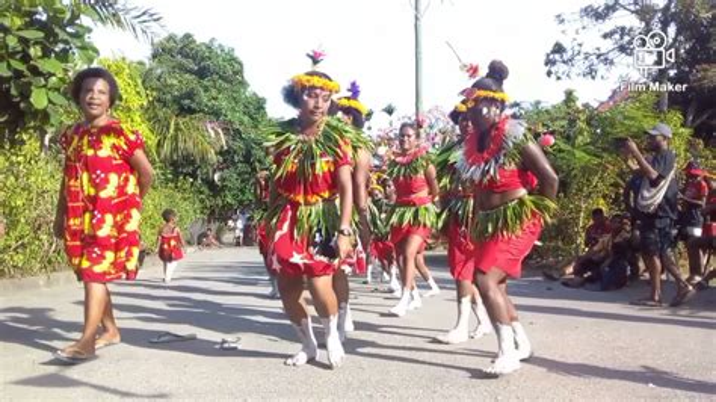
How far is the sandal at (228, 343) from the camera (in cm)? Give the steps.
Edges: (215, 346), (240, 344)
Actual size ≈ 18.9 cm
Apparent size = √((240 − 215)² + (346 − 344)²) = 25 px
Focal length ≈ 820 px
Distance from the camera = focal length × actual size / apparent size = 820 × 18.9 / 25 = 619.9 cm
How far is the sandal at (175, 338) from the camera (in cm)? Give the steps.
Edges: (148, 340), (197, 335)
Actual size ≈ 38.7 cm
Apparent size = √((197 − 148)² + (340 − 335)²) = 49 px
Distance from the camera = focal length × actual size / apparent size = 820 × 38.7 / 49 = 647.6 cm
